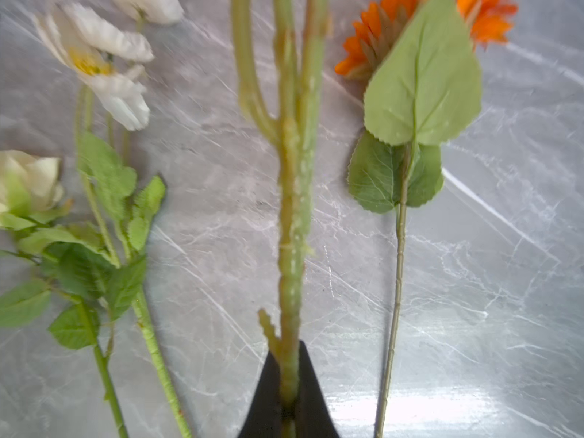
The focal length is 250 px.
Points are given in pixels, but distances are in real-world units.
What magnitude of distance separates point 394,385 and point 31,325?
326 mm

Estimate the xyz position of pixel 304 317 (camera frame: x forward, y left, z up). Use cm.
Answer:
(20.9, -1.0, -7.8)

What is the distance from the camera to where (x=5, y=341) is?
0.224 metres

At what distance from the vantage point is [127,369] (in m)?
0.215

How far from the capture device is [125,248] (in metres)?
0.208

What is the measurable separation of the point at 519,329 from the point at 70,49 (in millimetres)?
376

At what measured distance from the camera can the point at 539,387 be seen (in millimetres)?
194

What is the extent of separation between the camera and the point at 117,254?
217 millimetres

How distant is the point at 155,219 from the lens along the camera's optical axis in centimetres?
22.3

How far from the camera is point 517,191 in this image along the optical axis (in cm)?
20.5

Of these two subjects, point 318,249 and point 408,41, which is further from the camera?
point 318,249

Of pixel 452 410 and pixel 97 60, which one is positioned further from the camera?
pixel 452 410

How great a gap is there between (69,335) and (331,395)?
235 mm

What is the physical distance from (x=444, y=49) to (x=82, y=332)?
33.4 cm

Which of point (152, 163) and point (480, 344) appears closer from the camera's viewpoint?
point (480, 344)

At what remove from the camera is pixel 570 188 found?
20.3cm

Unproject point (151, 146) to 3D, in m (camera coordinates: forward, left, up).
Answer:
(0.227, 0.133, 0.064)
